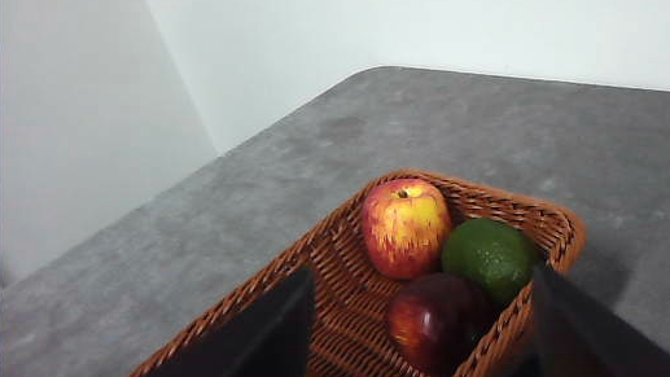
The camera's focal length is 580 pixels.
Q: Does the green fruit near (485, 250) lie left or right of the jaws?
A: right
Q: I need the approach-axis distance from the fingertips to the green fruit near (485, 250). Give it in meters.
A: 0.228 meters
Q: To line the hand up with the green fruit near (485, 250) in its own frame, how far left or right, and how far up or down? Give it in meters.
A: right 0.043 meters, down 0.132 meters
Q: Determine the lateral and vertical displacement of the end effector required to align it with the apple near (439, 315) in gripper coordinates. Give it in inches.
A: right 0.4 inches, down 5.7 inches
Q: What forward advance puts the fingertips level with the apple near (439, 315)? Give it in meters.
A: 0.179 meters
